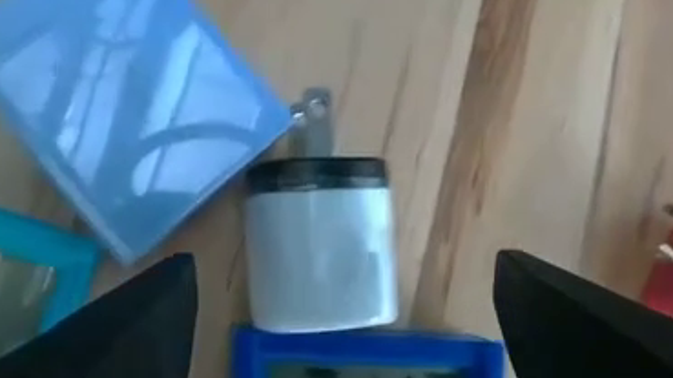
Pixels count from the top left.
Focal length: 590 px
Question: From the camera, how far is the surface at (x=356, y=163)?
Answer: ~12 cm.

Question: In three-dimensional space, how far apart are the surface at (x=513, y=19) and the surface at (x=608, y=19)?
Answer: ~3 cm.

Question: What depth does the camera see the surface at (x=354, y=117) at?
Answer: ~15 cm.

